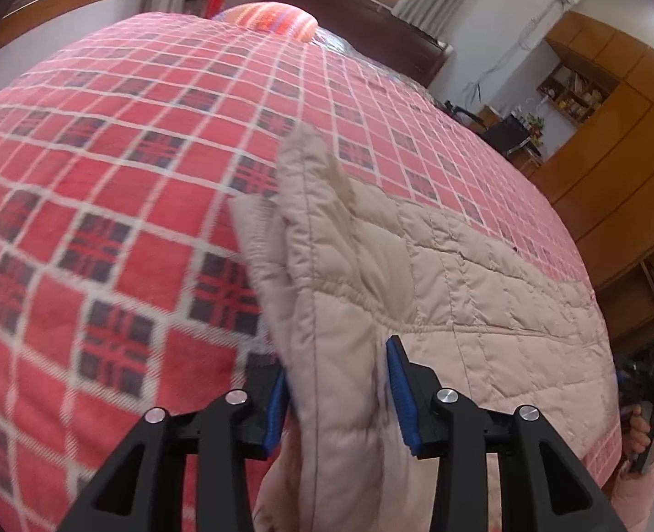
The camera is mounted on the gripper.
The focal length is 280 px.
[request] How much depth separates the red plaid bedspread located at (111, 187) from the beige quilted jacket located at (478, 279)?
[reply] approximately 5.0 cm
[request] depth of the spot at (269, 271)
[reply] approximately 13.0 cm
[request] I want to know how far the spot at (415, 67) is from the camera.
[reply] approximately 210.4 cm
[request] what is distance of the spot at (389, 73) to the camera
[reply] approximately 192.9 cm
[request] What's the range from the camera to the spot at (529, 381)?
[reply] approximately 16.4 cm
[request] Between the spot at (552, 166) and the spot at (249, 423), which is nearer the lens?
[reply] the spot at (249, 423)
